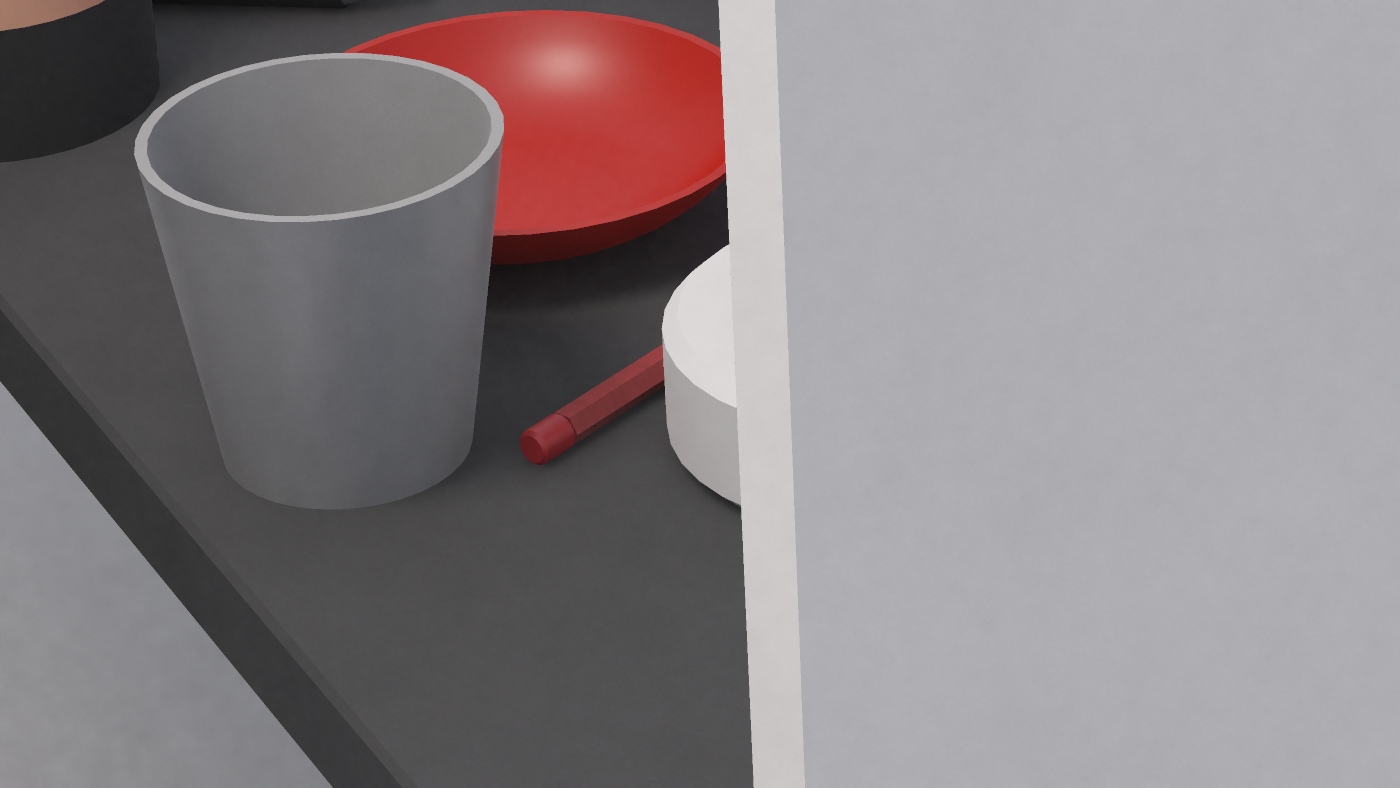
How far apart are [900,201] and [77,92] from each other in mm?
590

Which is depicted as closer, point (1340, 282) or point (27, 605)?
point (1340, 282)

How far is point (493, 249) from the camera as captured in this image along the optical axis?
1.26m

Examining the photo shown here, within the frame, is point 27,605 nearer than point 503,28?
No

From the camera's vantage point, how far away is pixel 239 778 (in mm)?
2713

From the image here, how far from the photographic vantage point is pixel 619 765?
42.94 inches

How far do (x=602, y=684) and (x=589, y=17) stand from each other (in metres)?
0.30

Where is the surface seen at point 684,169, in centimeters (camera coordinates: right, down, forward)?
(-0.4, -6.0, 132.1)

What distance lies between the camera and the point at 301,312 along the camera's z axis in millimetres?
1153

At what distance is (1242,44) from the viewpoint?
826 mm

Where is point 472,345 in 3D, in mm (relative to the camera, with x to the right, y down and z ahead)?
(-55, -12, 1188)

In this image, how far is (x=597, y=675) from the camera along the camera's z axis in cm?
112.2

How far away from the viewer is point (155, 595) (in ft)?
9.45

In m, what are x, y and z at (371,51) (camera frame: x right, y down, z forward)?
(-0.091, -0.094, 1.352)

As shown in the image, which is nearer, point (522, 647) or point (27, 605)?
point (522, 647)

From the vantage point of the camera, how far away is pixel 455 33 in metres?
1.36

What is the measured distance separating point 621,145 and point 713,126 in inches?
1.17

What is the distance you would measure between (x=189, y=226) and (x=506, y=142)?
0.689ft

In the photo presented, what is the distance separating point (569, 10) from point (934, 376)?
2.019 feet

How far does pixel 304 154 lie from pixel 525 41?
16.0 cm

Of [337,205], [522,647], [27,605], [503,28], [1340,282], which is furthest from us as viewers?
[27,605]

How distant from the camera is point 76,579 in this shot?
9.516 feet

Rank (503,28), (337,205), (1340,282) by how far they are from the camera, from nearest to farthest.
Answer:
(1340,282) → (337,205) → (503,28)
